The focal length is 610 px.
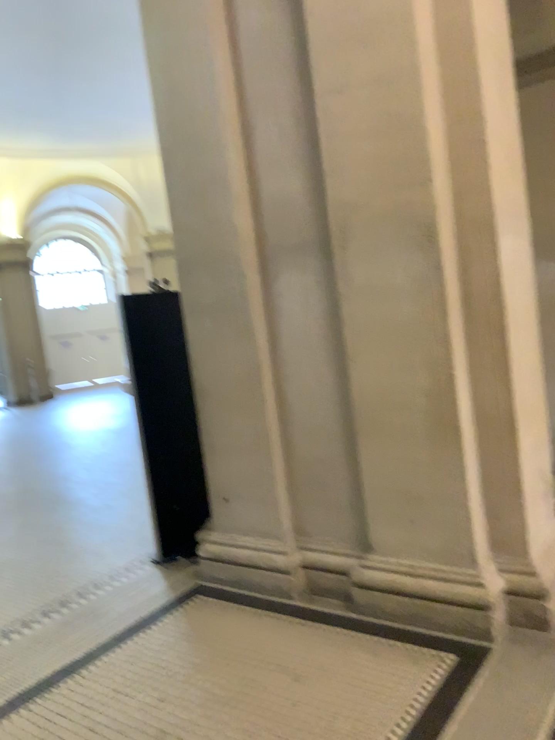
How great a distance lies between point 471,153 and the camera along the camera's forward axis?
268 cm

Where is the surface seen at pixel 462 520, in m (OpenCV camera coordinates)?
(0.83, 0.69, 2.77)

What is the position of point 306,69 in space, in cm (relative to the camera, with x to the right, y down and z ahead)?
(14, -147, 302)

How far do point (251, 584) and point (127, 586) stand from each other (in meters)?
0.86

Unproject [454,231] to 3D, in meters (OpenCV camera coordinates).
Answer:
(0.79, -0.61, 2.75)

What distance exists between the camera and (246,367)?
11.1ft

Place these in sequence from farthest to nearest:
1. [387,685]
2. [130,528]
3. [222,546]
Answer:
[130,528] > [222,546] > [387,685]

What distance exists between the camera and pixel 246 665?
2.73 meters

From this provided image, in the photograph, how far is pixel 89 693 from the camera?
2.67m

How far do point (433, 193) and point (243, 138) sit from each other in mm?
1170

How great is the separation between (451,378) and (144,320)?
223 centimetres

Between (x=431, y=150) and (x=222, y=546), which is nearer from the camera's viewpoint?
(x=431, y=150)

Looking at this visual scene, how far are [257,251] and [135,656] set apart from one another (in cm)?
213

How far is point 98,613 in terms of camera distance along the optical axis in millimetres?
3463

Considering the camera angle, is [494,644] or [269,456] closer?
[494,644]

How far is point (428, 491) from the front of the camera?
285cm

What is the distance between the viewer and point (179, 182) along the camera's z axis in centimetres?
345

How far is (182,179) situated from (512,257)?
181 cm

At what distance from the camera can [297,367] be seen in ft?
10.8

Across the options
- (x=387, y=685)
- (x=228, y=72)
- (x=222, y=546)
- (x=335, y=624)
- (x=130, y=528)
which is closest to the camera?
(x=387, y=685)

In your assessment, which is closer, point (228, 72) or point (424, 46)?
point (424, 46)

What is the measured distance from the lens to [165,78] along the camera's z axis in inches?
135

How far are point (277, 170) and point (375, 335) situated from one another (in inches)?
40.9
